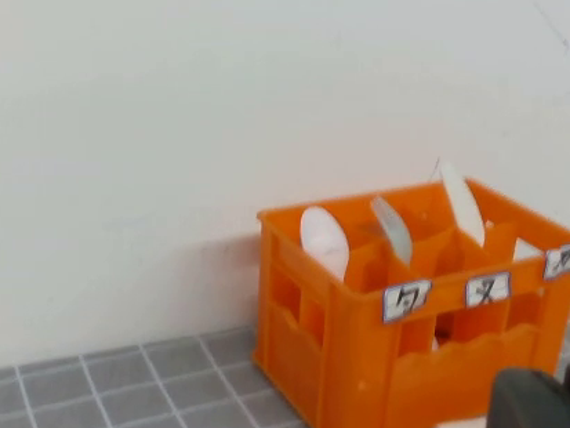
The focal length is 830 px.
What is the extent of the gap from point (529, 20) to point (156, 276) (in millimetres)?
368

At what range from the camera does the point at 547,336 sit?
61.0 centimetres

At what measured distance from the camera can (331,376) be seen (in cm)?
55.0

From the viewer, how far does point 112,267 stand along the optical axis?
640 millimetres

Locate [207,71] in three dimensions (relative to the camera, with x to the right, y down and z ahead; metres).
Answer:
(-0.056, -0.104, 0.605)

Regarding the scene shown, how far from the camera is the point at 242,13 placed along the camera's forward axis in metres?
0.597

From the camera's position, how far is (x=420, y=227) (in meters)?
0.674

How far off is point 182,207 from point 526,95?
31.3 cm

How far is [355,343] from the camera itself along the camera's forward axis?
1.719 feet

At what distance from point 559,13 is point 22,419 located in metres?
0.530

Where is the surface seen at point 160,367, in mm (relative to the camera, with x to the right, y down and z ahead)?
(-97, 121, 648)

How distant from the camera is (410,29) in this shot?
65.9cm

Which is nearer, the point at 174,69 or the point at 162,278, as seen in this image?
the point at 174,69

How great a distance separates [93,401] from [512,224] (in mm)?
344

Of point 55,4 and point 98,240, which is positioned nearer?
point 55,4

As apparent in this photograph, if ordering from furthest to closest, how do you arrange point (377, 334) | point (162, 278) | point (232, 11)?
point (162, 278) → point (232, 11) → point (377, 334)

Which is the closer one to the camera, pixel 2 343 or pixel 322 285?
pixel 322 285

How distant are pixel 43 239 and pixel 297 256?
7.55 inches

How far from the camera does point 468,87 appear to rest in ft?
2.312

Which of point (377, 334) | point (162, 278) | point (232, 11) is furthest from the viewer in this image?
point (162, 278)

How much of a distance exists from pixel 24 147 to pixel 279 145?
19.6 centimetres

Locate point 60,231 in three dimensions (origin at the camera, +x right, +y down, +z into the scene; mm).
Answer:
(-167, 13, 610)

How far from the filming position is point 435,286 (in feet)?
1.726
